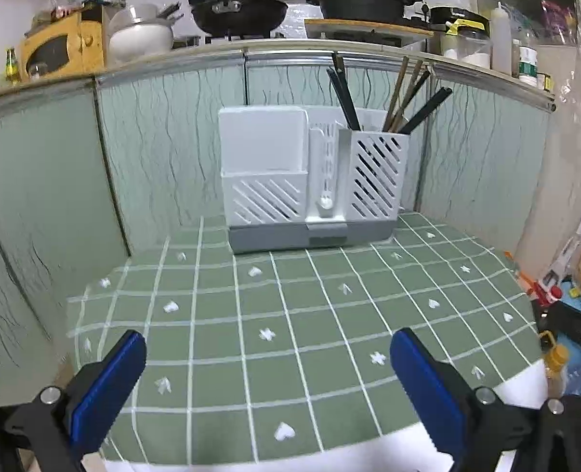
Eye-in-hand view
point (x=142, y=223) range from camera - 33.9 in
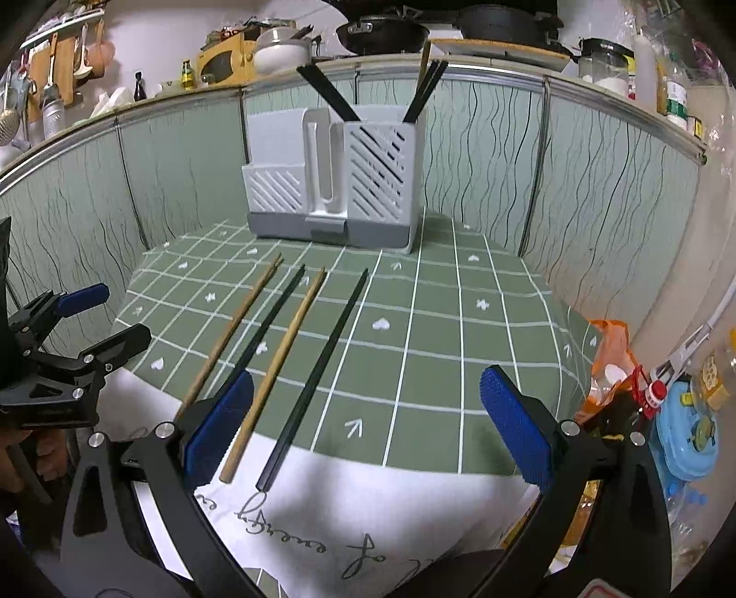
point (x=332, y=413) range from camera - 7.3 in
